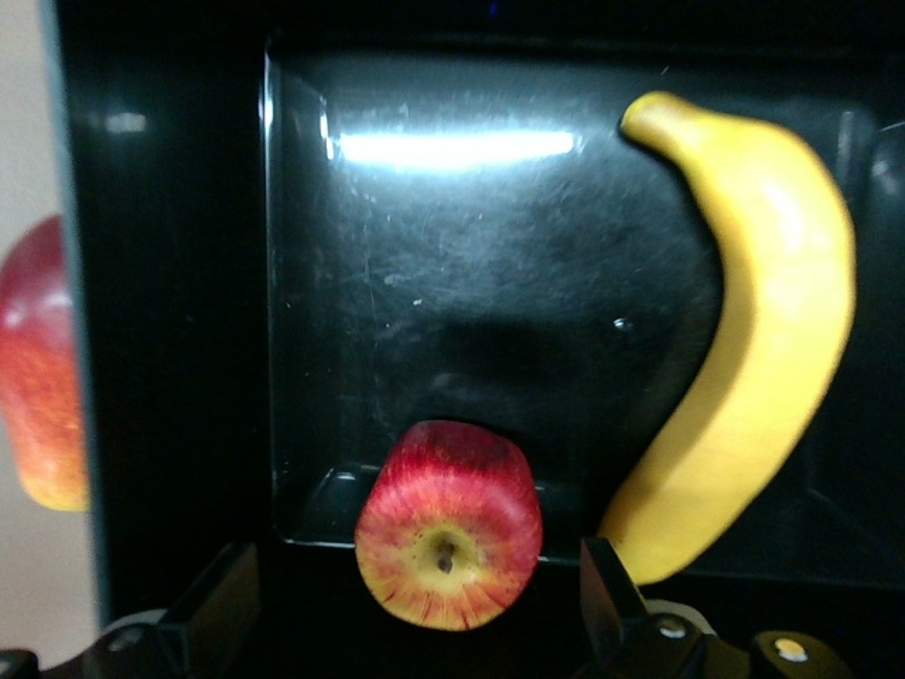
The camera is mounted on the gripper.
Output the position of the apple minus the position of the fingertips, along camera axes x forward, y left, z up, in mm. -> (19, -7, 2)
Output the position of the banana minus the position of the fingertips, along camera axes x forward, y left, z up, in mm. -> (27, -118, 69)
